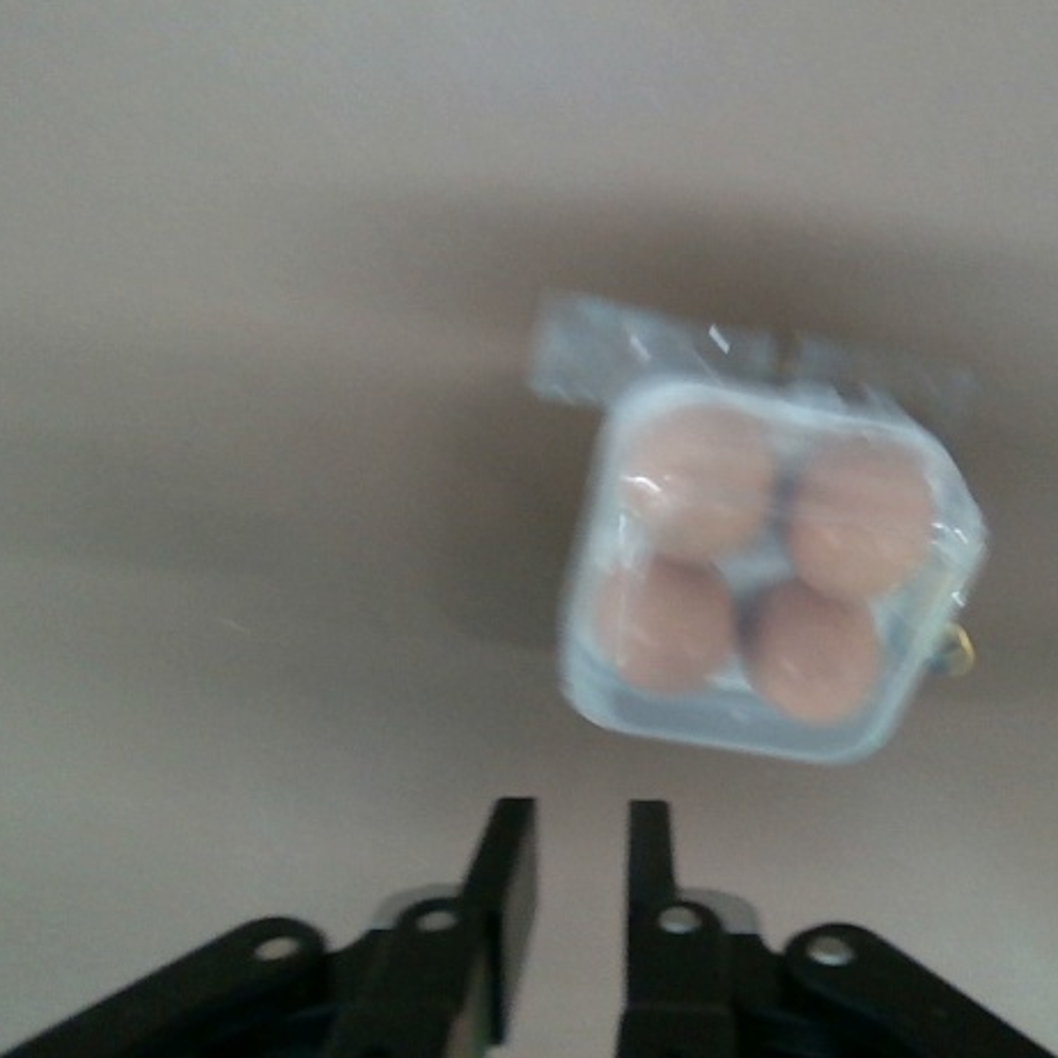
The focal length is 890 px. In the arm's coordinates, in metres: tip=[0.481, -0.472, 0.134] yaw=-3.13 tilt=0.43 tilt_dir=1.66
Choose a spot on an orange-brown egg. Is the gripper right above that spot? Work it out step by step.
Orange-brown egg: at (861, 517)
Spot straight below the gripper: (585, 529)
Error right in the picture ≈ 0.075 m
Error up in the picture ≈ 0.015 m
Picture right, in the arm's axes = (cos(yaw), sin(yaw)) = (cos(-3.13), sin(-3.13)) = (-1.000, -0.012)
Picture up, in the arm's axes = (-sin(yaw), cos(yaw)) = (0.012, -1.000)
Move = error right * picture right + error up * picture up = 0.075 * (-1.000, -0.012) + 0.015 * (0.012, -1.000) = (-0.075, -0.016) m
Target = tip + move = (0.481, -0.472) + (-0.075, -0.016) = (0.406, -0.488) m
Distance to move = sqrt((-0.075)^2 + (-0.016)^2) = 0.077 m
Lined up (within 0.02 m)? 0.077 >= 0.02, so no
